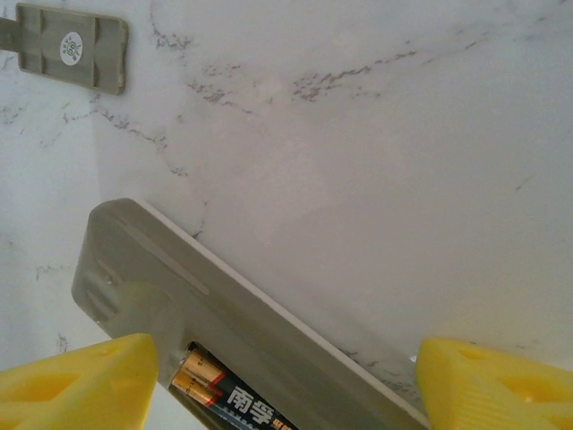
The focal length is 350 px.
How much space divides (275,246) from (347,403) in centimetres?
4.5

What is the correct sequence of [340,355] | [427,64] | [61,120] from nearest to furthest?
[427,64] < [340,355] < [61,120]

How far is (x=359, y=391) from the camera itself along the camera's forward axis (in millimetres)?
85

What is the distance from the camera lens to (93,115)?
0.128m

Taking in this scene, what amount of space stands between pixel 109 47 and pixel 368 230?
0.103 m

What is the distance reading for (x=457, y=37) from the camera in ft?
0.245

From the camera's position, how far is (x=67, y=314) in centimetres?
16.2

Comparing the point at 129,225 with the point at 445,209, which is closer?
the point at 445,209

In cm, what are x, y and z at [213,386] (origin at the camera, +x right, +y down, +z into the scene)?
(-1.9, 4.4, 9.2)

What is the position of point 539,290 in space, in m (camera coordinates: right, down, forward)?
(0.056, 0.016, 0.078)

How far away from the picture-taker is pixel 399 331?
0.307 feet

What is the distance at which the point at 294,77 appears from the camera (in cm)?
9.2

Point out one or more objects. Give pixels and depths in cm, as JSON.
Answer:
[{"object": "batteries", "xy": [224, 390], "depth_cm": 9.1}, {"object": "remote control", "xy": [179, 278], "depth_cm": 10.2}]

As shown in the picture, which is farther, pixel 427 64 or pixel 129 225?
pixel 129 225

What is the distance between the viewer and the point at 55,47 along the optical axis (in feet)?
0.418

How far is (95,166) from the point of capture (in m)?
0.133

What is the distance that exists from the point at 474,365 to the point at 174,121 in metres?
0.105

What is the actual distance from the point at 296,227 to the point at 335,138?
2.7 cm
